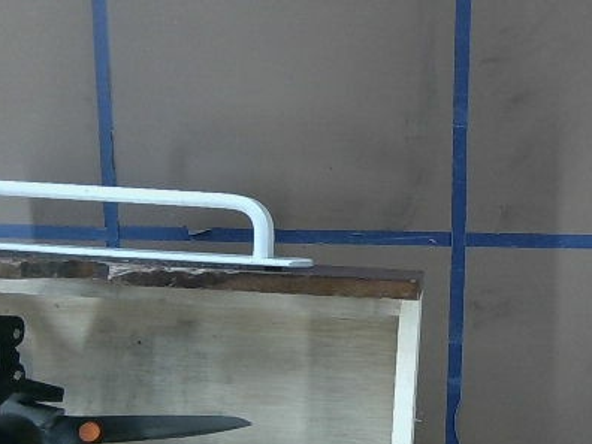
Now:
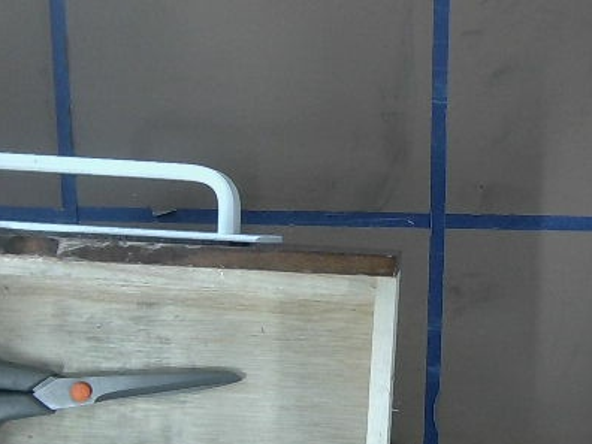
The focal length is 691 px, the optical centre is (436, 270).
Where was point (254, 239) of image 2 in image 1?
[287, 264]
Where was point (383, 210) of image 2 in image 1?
[406, 229]
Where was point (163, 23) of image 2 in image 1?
[200, 53]
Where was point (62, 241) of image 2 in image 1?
[111, 266]
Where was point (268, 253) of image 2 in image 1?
[300, 278]
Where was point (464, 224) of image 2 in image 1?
[484, 243]
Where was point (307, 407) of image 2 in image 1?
[335, 419]
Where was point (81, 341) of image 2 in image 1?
[125, 355]
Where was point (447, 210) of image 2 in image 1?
[468, 229]
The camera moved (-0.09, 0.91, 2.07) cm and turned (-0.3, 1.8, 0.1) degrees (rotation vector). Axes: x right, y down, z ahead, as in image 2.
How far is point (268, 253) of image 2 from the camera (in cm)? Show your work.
Match in image 1: (300, 278)
Lens distortion: small
With the camera's turn undone = (300, 278) rotated by (0.3, -1.8, -0.1) degrees = (277, 275)
Disparity in y = 275 - 253 = 22 px
Pixels from centre = 275 - 270 = 5 px
Depth = (focal length × move down - pixels from centre × move ahead) / disparity = (691 × 0.91 - 5 × 2.07) / 22 = (628.81 - 10.35) / 22 = 618.46 / 22 = 28.1 cm
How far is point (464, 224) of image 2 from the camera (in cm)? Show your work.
Match in image 1: (484, 243)
Lens distortion: small
With the camera's turn undone = (484, 243) rotated by (0.3, -1.8, -0.1) degrees = (462, 239)
Disparity in y = 239 - 224 = 15 px
Pixels from centre = 239 - 270 = -31 px
Depth = (focal length × move down - pixels from centre × move ahead) / disparity = (691 × 0.91 - (-31) × 2.07) / 15 = (628.81 - (-64.17)) / 15 = 692.98 / 15 = 46.2 cm
